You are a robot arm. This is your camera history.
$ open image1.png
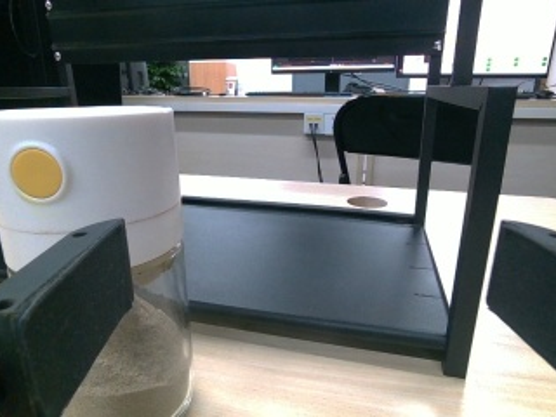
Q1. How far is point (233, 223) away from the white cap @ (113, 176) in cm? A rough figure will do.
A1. 24 cm

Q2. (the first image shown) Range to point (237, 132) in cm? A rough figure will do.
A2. 170 cm

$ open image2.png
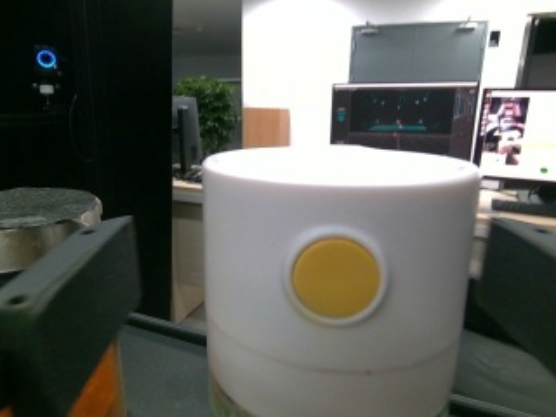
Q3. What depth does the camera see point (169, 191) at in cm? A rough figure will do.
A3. 147 cm

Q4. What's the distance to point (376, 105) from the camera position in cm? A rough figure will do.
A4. 172 cm

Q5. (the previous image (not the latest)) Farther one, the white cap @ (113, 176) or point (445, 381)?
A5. point (445, 381)

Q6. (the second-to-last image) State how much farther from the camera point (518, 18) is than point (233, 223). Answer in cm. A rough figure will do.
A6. 121 cm

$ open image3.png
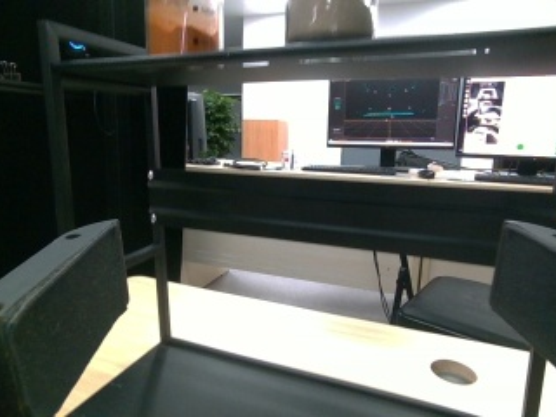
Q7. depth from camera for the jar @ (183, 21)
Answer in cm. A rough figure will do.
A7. 26 cm

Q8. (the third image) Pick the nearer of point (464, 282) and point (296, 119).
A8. point (464, 282)

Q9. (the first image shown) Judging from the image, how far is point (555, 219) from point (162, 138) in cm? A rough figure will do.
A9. 51 cm

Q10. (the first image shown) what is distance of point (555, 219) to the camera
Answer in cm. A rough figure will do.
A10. 46 cm

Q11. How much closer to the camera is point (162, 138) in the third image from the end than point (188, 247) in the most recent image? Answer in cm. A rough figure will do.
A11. 186 cm

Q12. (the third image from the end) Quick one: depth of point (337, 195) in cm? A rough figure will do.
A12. 47 cm

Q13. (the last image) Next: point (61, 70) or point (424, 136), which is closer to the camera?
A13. point (61, 70)

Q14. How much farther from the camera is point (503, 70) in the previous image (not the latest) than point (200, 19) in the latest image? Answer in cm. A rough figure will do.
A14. 260 cm

